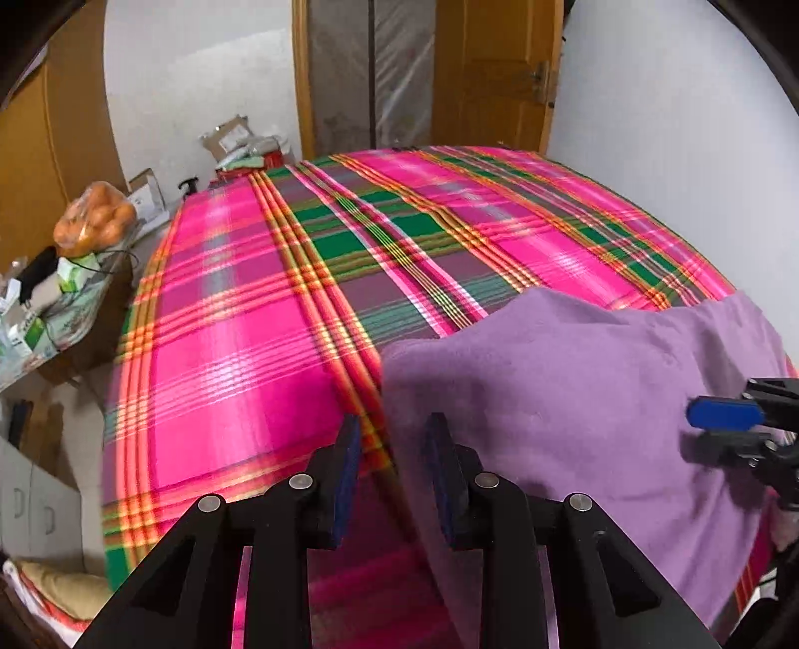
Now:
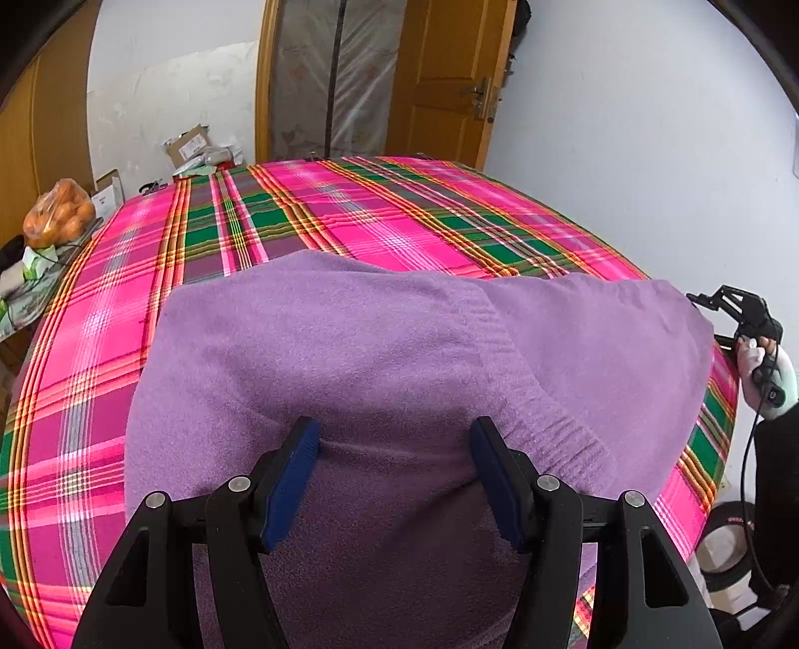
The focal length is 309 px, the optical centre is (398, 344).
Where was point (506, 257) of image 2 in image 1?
[649, 278]
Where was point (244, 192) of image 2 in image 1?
[354, 188]
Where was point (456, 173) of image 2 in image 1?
[548, 167]
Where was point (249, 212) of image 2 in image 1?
[386, 215]
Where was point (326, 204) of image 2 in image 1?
[470, 208]
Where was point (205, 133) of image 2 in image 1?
[246, 123]
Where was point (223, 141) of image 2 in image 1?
[266, 131]
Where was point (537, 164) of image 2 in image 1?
[596, 149]
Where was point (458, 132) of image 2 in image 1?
[516, 116]
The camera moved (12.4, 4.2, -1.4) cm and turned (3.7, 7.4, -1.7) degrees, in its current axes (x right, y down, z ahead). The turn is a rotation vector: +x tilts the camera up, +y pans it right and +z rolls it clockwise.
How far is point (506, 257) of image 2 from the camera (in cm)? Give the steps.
Same point in image 1: (649, 278)
Lens distortion: too large to triangulate
Depth by eye: about 29.0 cm
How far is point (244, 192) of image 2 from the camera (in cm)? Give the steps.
Same point in image 1: (354, 188)
Lens distortion: too large to triangulate
Depth by eye: about 36.0 cm
